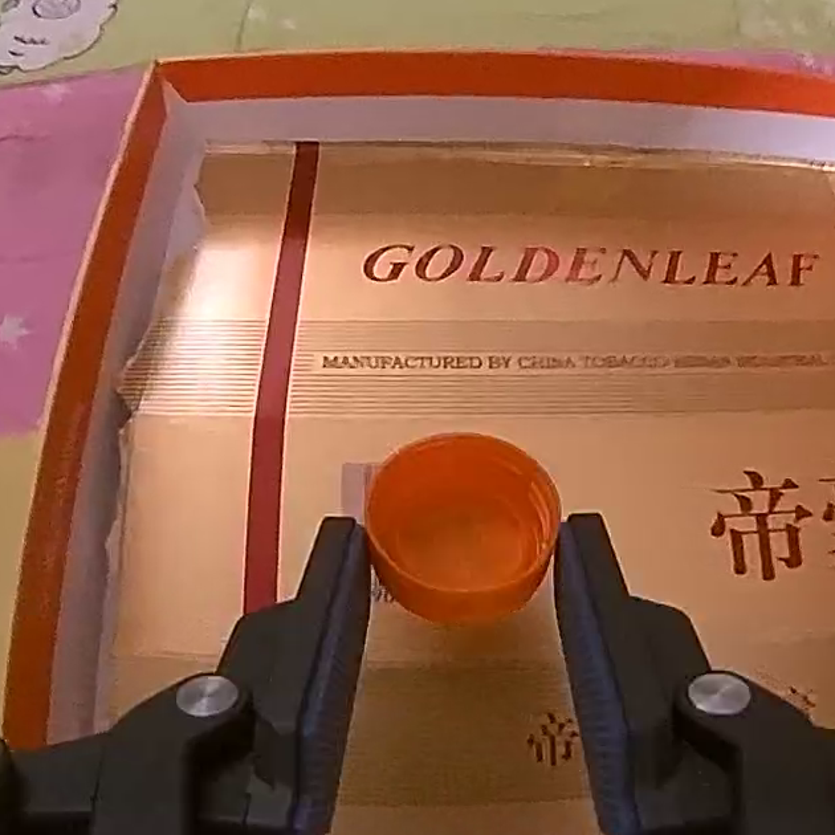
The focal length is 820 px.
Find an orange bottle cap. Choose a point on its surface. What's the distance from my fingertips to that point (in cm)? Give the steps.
Where the fingertips would meet: at (464, 543), depth ≈ 13.1 cm
Orange bottle cap: at (461, 513), depth ≈ 12.3 cm
Ahead = object depth − fingertip depth = 12.3 − 13.1 = -0.8 cm
Right of the fingertips ≈ 0.0 cm
Down from the fingertips ≈ -0.7 cm
Total distance = √(ahead² + right² + down²) = √((-0.8)² + 0.0² + (-0.7)²) = 1.1 cm
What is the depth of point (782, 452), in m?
0.166
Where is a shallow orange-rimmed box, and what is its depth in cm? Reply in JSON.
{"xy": [374, 94], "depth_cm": 19.9}
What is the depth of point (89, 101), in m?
0.225
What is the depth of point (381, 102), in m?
0.202
